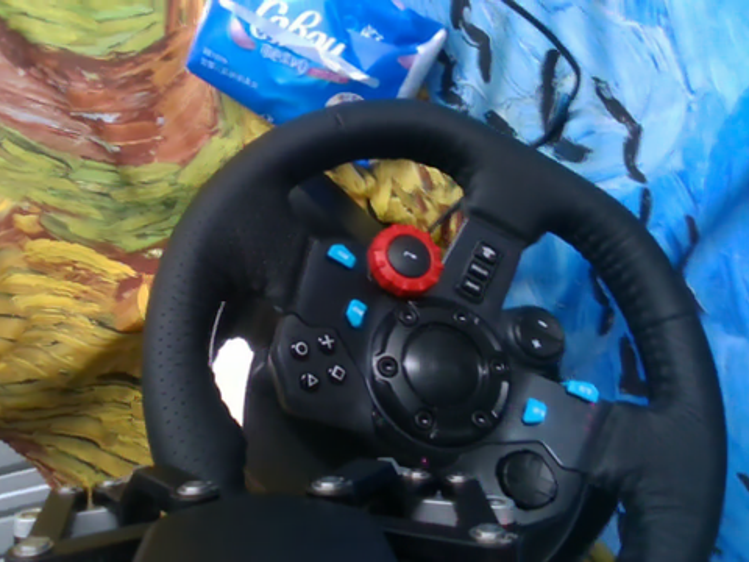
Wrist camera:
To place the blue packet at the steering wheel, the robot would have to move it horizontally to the right in the image.
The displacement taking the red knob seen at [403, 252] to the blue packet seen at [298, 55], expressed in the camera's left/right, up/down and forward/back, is 1.9 inches to the left, 4.8 inches up and 3.5 inches forward.
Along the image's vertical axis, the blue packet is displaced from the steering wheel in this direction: up.
